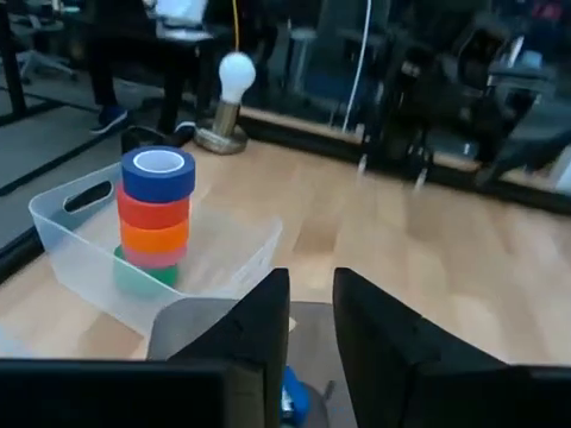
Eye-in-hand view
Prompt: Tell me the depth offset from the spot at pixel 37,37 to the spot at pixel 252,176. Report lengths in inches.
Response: About -101 inches.

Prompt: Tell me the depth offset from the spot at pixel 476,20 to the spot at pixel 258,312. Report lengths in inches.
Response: About -16 inches.

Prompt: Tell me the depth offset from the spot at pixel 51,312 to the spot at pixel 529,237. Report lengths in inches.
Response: About 11 inches.

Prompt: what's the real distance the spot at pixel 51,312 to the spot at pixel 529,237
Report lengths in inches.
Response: That's roughly 25 inches.

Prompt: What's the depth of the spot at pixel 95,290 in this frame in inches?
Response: About 13 inches.

